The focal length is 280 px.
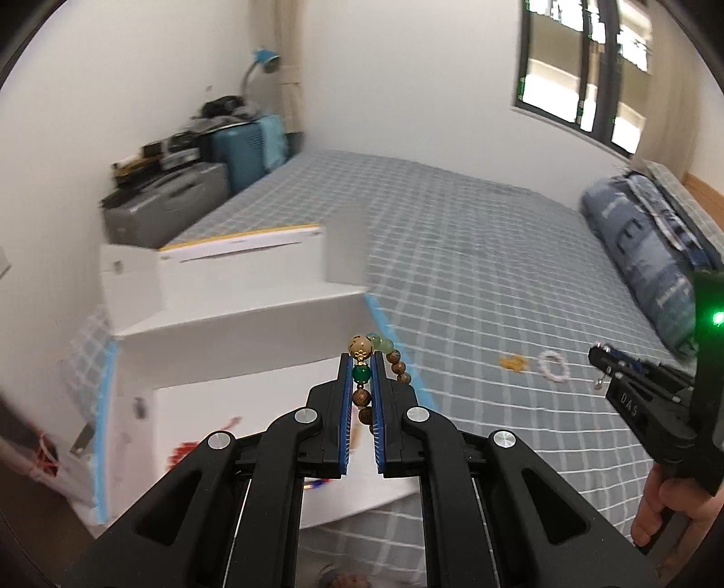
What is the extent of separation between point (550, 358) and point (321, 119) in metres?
1.310

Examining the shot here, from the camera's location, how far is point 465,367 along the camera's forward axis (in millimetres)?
406

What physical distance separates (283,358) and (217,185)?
787mm

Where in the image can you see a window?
(588,68)

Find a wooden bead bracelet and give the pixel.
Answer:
(364, 378)

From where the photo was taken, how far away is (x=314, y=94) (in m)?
1.045

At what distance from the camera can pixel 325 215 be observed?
0.794m

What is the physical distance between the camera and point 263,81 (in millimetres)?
981

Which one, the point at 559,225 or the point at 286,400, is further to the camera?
the point at 559,225

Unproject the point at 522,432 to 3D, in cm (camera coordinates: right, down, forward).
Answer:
(23.3, 19.5, 31.6)

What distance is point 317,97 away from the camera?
1.055 meters

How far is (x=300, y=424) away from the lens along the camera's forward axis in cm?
6.9

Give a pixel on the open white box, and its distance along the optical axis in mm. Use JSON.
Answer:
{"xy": [235, 326], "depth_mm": 303}

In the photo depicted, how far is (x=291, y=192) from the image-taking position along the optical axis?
904mm

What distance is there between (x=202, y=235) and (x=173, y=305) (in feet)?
1.001

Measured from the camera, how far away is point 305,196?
2.937 ft

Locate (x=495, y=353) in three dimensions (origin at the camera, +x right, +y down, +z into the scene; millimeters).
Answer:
(232, 96, 431)

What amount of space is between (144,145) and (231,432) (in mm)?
1013

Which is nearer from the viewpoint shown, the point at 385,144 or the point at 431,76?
the point at 431,76
